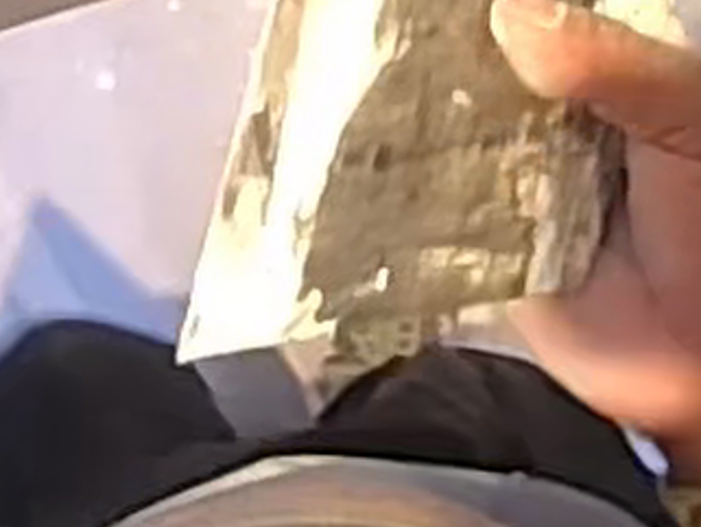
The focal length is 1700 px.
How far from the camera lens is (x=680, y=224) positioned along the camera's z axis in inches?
15.94

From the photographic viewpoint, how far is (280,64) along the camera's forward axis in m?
0.379

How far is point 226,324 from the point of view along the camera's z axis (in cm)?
38.0

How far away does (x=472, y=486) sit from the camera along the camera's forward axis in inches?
22.63

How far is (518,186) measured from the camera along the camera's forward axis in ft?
1.354

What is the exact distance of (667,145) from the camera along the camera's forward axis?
399 millimetres

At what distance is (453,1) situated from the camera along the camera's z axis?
0.396 meters

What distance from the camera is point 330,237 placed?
1.282 ft

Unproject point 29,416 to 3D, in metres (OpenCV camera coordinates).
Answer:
(-0.149, 0.071, 0.785)

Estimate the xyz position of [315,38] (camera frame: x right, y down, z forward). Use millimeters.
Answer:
(-8, -51, 381)

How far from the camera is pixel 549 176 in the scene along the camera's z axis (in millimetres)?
416

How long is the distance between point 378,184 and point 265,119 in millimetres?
34

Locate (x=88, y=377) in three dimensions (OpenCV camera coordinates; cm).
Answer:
(-12.9, 5.6, 83.2)
